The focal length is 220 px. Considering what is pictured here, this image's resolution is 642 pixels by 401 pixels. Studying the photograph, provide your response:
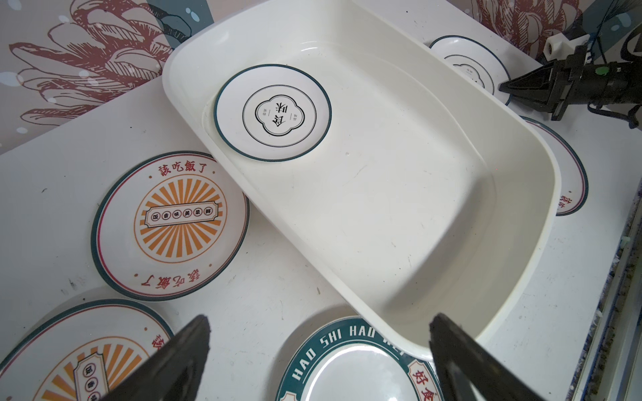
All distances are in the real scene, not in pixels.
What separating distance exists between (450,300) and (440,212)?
0.12 meters

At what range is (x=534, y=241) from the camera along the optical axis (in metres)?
0.24

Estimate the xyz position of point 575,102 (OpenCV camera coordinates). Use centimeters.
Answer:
(43.3, -14.8, 38.1)

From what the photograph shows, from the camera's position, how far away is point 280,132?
1.150 feet

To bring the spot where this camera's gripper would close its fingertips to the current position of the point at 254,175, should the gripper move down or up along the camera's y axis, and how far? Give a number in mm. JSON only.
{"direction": "up", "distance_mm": 79}

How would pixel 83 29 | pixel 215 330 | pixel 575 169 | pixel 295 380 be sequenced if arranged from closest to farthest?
pixel 295 380, pixel 215 330, pixel 83 29, pixel 575 169

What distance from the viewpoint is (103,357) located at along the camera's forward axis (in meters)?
0.23

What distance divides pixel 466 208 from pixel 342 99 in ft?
0.85

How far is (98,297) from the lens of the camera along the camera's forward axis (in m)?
0.26

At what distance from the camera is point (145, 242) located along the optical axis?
281 millimetres

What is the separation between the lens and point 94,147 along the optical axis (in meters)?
0.32

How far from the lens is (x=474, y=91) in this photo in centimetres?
32.1

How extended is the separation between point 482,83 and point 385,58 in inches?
9.07

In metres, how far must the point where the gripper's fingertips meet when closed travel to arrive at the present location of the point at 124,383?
0.06

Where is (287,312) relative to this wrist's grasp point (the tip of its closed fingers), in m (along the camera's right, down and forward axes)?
(-0.037, 0.080, 0.175)

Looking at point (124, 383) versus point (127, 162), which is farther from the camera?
point (127, 162)

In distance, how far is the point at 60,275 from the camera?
0.26 meters

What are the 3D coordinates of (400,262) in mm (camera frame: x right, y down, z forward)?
(108, 84, 301)

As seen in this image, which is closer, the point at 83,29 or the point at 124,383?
the point at 124,383

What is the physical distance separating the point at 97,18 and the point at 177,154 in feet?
0.63

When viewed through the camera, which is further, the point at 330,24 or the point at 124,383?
the point at 330,24

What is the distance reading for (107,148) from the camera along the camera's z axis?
0.32 metres

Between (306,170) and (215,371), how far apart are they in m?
0.25

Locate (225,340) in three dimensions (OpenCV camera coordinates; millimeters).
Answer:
(-105, 152, 253)

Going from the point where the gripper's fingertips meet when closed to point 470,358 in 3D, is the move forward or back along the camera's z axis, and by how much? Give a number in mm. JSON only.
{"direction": "back", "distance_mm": 23}

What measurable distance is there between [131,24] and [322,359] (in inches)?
19.46

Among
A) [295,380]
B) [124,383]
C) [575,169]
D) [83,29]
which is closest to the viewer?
[124,383]
